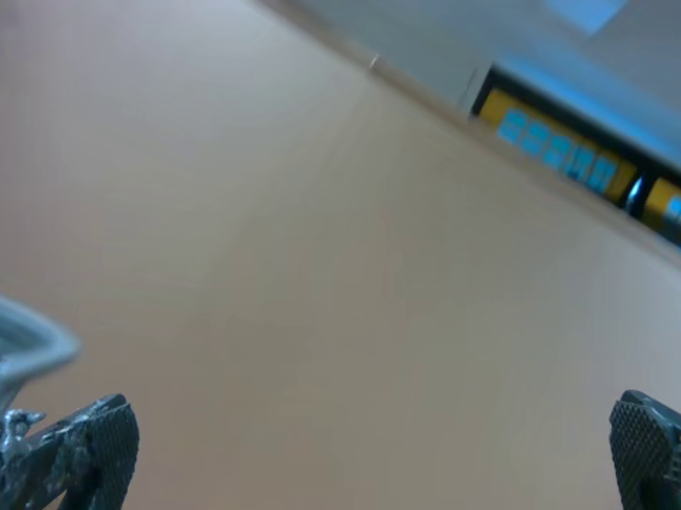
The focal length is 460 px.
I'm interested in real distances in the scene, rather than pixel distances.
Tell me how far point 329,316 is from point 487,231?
0.905 ft

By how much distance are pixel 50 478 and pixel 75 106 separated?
0.682 meters

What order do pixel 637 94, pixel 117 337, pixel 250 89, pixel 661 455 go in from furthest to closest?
pixel 637 94 > pixel 250 89 > pixel 117 337 > pixel 661 455

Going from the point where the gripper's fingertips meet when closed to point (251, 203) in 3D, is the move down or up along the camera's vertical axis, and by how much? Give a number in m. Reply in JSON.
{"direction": "up", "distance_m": 0.107}

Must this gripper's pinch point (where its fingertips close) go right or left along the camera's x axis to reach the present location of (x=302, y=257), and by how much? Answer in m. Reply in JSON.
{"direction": "left", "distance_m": 0.059}

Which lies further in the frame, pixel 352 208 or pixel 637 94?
pixel 637 94

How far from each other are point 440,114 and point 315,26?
9.02 inches

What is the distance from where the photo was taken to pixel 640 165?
238.0 cm

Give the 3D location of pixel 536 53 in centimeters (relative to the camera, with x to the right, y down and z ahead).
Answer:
(93.6, -96.4, 211.5)

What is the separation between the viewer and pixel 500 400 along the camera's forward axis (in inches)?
26.79

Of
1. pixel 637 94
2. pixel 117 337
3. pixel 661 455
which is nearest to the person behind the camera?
pixel 661 455

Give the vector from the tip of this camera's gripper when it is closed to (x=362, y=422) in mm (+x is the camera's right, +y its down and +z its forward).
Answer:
(25, 205, 557)

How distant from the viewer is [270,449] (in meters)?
0.633

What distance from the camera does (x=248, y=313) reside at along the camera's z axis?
2.118 feet

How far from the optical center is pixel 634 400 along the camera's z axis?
0.268 feet

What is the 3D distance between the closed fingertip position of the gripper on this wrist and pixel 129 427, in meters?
0.049

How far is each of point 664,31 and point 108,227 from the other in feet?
6.759

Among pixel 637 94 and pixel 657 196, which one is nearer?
pixel 637 94

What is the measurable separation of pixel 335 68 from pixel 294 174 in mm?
176

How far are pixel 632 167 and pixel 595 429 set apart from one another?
2.246m

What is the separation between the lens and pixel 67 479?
0.076 meters

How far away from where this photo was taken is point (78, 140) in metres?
0.634

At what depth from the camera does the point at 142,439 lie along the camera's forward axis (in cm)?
61.4

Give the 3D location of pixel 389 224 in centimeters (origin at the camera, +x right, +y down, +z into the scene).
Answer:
(7.4, -4.5, 68.2)

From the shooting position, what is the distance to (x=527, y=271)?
704 millimetres

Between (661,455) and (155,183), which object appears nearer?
(661,455)

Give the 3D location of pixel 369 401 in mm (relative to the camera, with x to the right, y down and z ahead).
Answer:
(43, 210, 656)
